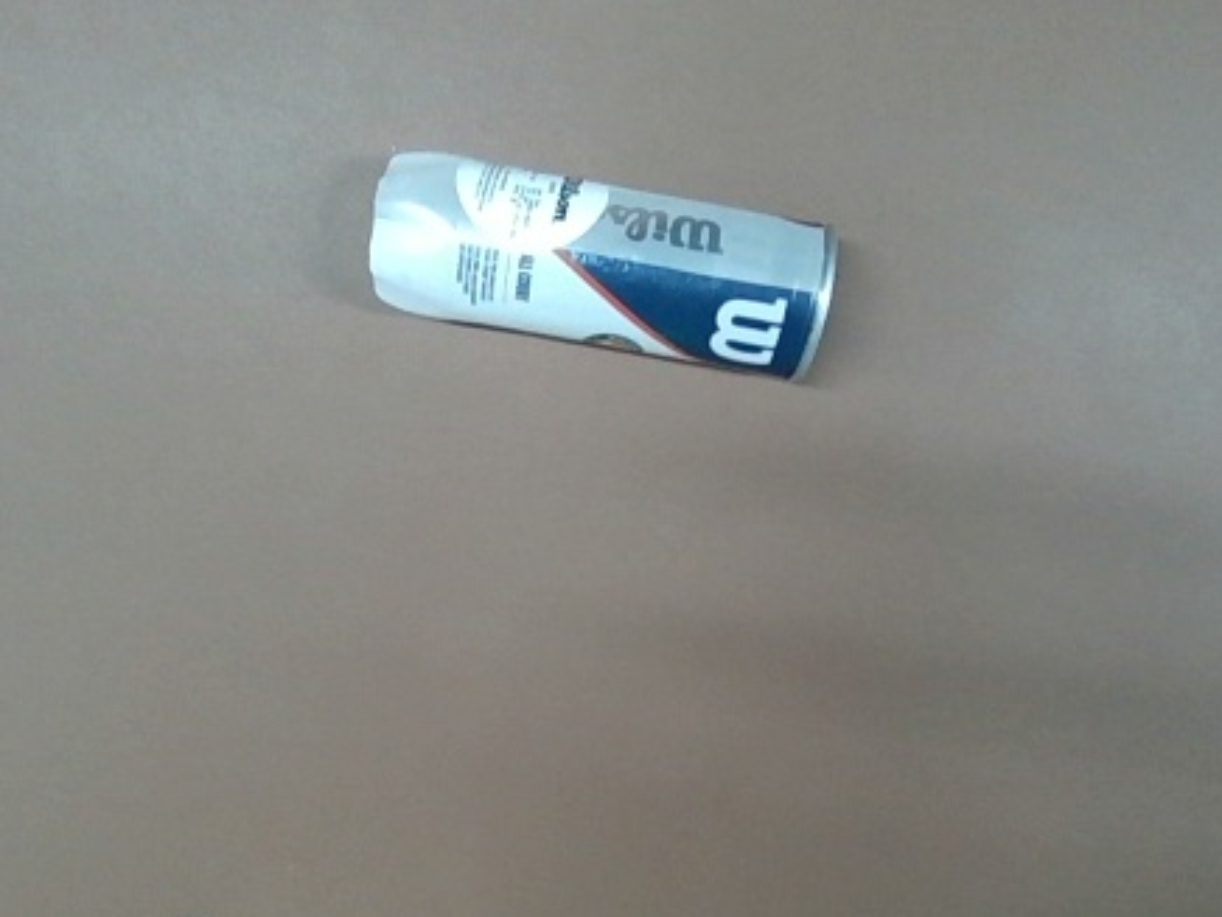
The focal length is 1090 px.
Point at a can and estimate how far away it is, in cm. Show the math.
Location: (570, 259)
Edge pixels: (374, 223), (829, 304)
Size in pixels = √((829 - 374)² + (304 - 223)²) = 462 px
Physical size ≈ 20.9 cm
Distance = focal length · physical size / size in pixels = 1090 · 20.9 / 462 = 49.3 cm
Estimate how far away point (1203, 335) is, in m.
0.57
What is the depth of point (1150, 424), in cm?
57.9
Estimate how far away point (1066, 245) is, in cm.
55.5
